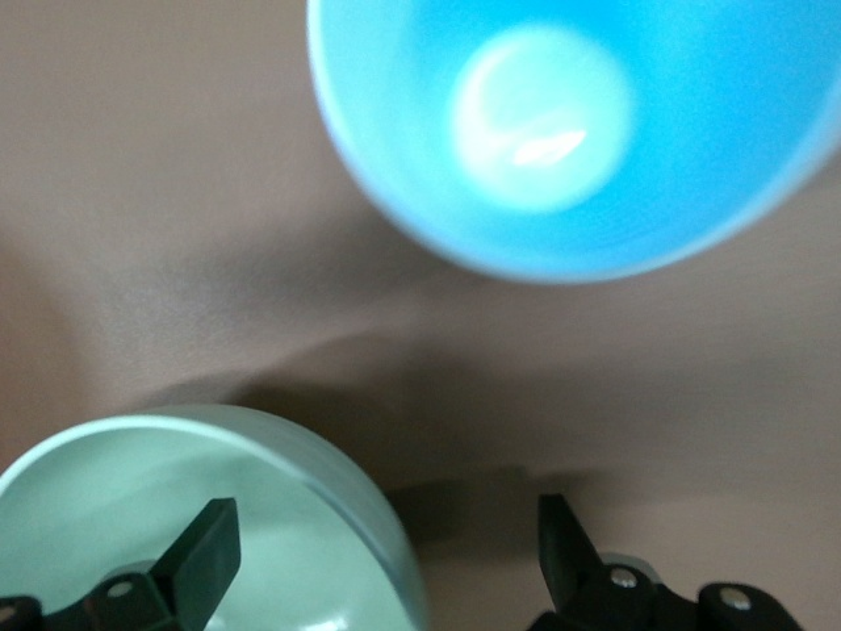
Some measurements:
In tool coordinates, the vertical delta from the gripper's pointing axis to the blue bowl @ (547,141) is 11.5 cm up.
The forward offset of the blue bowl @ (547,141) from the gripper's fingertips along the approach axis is 1.0 cm.
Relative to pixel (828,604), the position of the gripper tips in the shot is higher.
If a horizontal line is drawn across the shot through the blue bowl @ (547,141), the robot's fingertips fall below it.
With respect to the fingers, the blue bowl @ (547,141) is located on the right.
